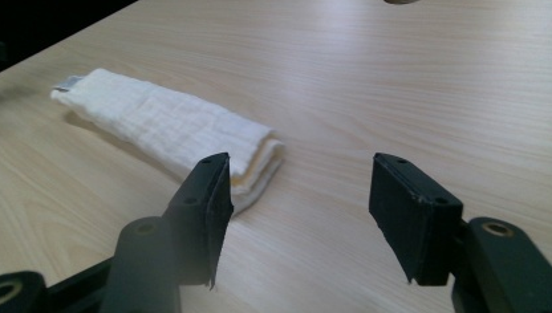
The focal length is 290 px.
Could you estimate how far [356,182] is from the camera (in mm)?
192

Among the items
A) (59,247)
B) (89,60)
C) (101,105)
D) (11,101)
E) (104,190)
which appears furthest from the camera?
(89,60)

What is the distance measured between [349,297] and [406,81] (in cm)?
19.3

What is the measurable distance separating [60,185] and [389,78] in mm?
306

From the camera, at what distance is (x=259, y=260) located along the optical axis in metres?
0.17

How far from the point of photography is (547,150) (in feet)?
0.59

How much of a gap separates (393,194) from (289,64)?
256 mm

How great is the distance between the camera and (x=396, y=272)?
148 millimetres

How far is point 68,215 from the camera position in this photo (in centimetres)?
22.2

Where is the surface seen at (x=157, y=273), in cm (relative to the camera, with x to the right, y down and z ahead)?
(-2.2, 2.2, 5.4)

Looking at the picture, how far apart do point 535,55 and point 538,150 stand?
0.12 meters

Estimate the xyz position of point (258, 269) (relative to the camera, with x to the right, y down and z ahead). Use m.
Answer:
(-0.010, 0.064, 0.164)

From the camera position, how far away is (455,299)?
0.214 feet

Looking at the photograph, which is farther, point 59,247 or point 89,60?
point 89,60

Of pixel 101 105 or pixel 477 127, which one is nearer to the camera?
pixel 477 127

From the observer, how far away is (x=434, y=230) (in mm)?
68

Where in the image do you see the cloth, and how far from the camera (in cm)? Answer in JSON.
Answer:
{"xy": [161, 127], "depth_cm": 24.2}

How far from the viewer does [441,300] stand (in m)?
0.14
